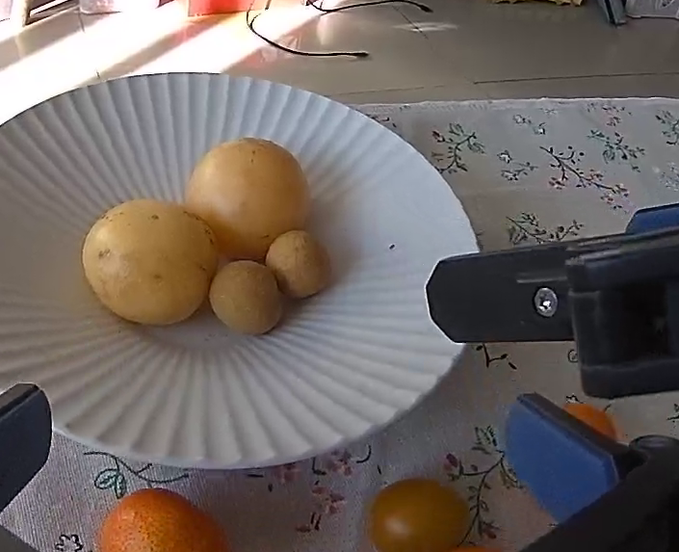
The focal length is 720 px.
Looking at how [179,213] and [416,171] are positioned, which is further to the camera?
[416,171]

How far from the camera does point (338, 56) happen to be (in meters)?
1.126

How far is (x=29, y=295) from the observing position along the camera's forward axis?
0.794ft

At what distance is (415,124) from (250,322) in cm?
19.2

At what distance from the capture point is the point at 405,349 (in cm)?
24.6

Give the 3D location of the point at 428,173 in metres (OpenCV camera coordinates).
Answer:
(0.038, -0.044, 0.306)

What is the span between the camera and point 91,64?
0.994 meters

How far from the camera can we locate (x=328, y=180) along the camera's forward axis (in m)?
0.318

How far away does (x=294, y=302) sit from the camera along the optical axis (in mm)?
285

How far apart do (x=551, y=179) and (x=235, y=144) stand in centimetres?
19.5

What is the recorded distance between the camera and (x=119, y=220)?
0.828ft

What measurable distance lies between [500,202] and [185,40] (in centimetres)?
85.2

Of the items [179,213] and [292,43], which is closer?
[179,213]

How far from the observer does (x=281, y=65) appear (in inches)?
42.21

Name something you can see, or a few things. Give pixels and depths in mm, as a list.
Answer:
- white ribbed plate [31,248]: 260 mm
- mandarin [162,540]: 180 mm

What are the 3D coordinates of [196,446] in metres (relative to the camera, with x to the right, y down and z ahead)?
(-0.040, 0.048, 0.196)

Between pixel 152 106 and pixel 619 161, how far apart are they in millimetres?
282

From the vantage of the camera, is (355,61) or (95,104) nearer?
(95,104)
